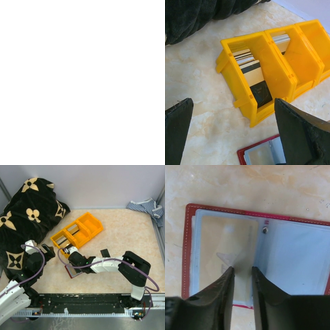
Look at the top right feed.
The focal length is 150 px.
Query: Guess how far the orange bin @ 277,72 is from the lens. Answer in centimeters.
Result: Roughly 34.5 cm.
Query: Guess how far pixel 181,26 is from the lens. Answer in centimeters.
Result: Roughly 23.0 cm.
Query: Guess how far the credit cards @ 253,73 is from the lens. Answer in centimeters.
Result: Roughly 35.8 cm.
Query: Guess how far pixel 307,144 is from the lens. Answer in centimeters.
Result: Roughly 8.6 cm.
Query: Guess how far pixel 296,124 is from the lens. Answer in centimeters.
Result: Roughly 10.1 cm.
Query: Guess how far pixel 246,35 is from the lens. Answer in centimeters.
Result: Roughly 32.0 cm.
